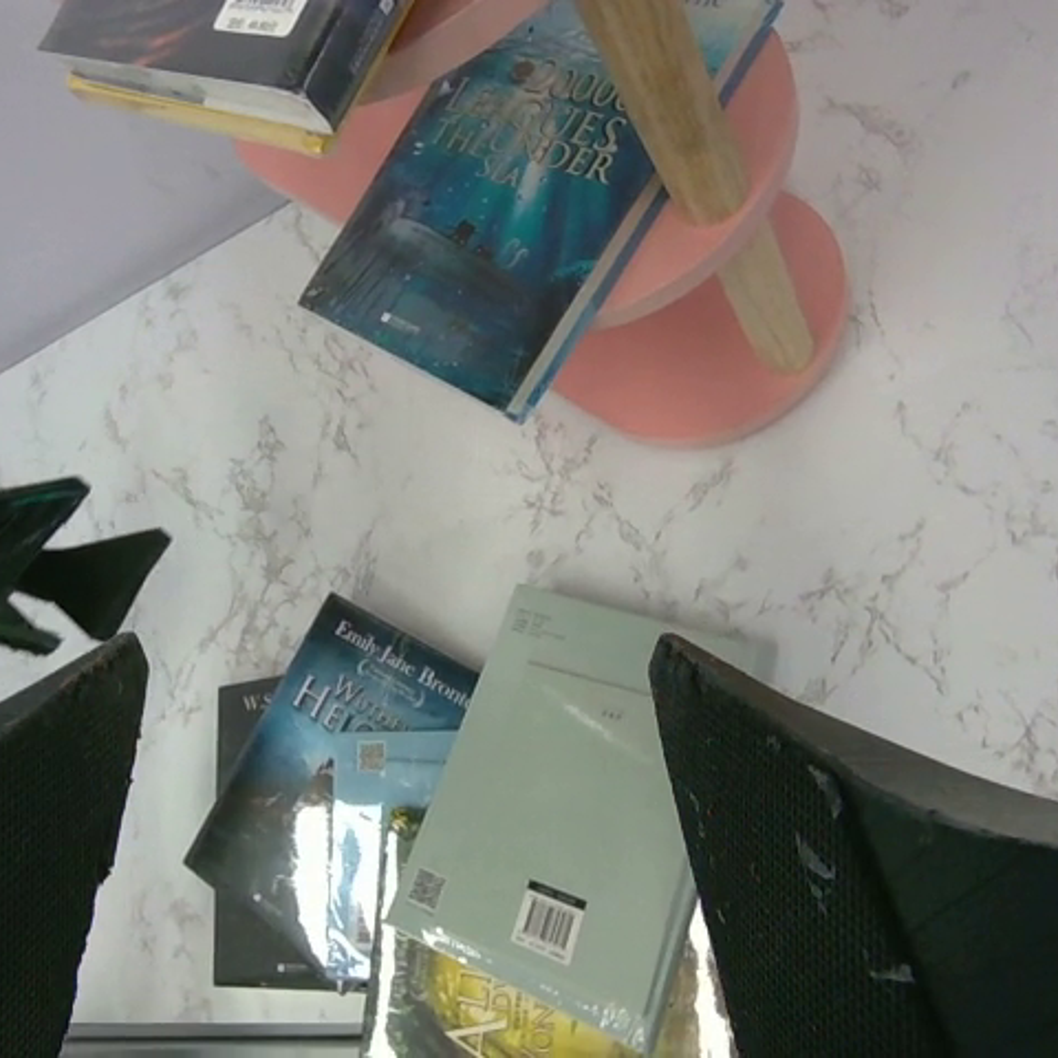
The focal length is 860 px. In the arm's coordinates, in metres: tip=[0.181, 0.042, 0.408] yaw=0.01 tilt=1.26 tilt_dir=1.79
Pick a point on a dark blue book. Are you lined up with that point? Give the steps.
Dark blue book: pixel (512, 199)
Where the gripper would land if lowered straight down: (803, 769)
Offset right in the picture ≈ -0.051 m
Offset up in the picture ≈ 0.245 m
Picture right, in the arm's axes = (cos(yaw), sin(yaw)) = (cos(0.01), sin(0.01)) = (1.000, 0.010)
Picture up, in the arm's axes = (-sin(yaw), cos(yaw)) = (-0.010, 1.000)
Move = offset right * picture right + offset up * picture up = -0.051 * (1.000, 0.010) + 0.245 * (-0.010, 1.000) = (-0.053, 0.244) m
Goal = tip + move = (0.181, 0.042) + (-0.053, 0.244) = (0.128, 0.286) m
Length of the move = sqrt((-0.053)^2 + 0.244^2) = 0.250 m
Lined up (within 0.02 m)? 0.250 >= 0.02, so no
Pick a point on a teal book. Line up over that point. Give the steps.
Teal book: pixel (552, 880)
Where the gripper would land if lowered straight down: (803, 769)
Offset right in the picture ≈ -0.123 m
Offset up in the picture ≈ -0.055 m
Picture right, in the arm's axes = (cos(yaw), sin(yaw)) = (cos(0.01), sin(0.01)) = (1.000, 0.010)
Picture up, in the arm's axes = (-sin(yaw), cos(yaw)) = (-0.010, 1.000)
Move = offset right * picture right + offset up * picture up = -0.123 * (1.000, 0.010) + (-0.055) * (-0.010, 1.000) = (-0.122, -0.056) m
Goal = tip + move = (0.181, 0.042) + (-0.122, -0.056) = (0.059, -0.014) m
Length of the move = sqrt((-0.122)^2 + (-0.056)^2) = 0.134 m
Already lined up (within 0.02 m)? 0.134 >= 0.02, so no
